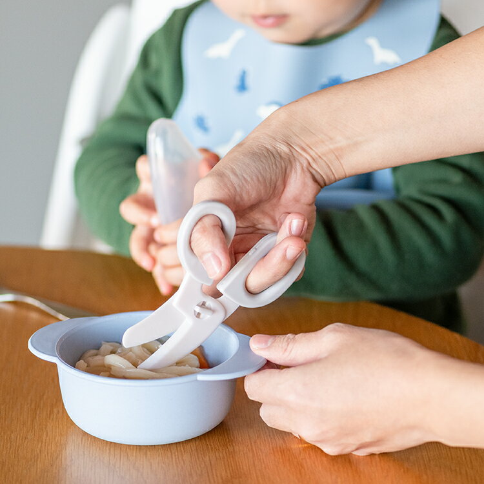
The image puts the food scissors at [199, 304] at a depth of 22.9 in.
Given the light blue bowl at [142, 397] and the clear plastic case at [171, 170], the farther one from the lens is the clear plastic case.
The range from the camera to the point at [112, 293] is 31.4 in.
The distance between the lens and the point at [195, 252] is 22.8 in.
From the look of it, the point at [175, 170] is 30.1 in from the camera.
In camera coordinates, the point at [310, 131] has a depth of 26.6 in.
